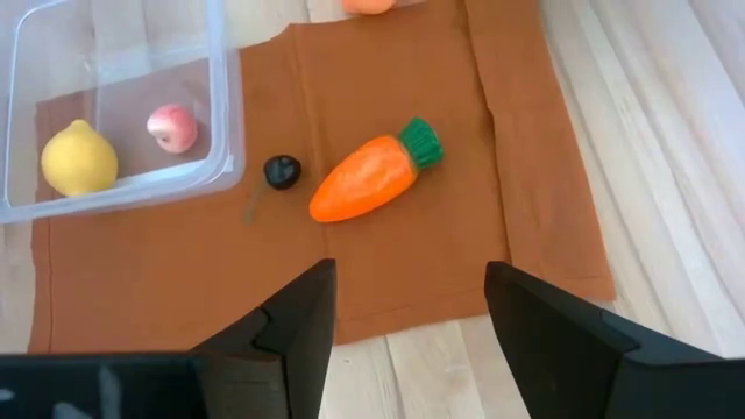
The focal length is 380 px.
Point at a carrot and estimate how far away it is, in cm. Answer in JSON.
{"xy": [376, 174], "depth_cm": 23.0}
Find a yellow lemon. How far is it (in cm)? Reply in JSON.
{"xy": [78, 155], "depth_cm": 24.6}
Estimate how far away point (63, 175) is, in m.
0.25
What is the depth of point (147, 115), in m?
0.30
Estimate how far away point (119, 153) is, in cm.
29.5
